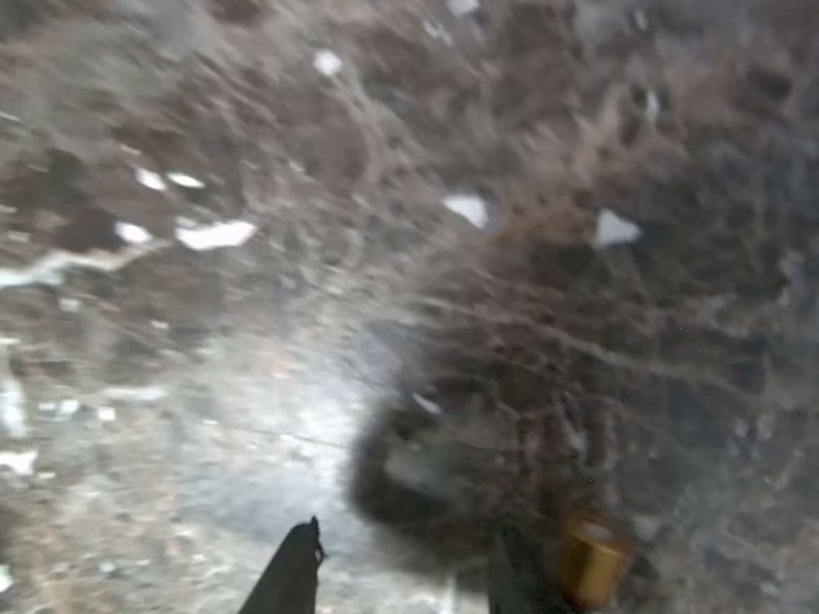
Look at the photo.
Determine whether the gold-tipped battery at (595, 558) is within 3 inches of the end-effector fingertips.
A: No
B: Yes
B
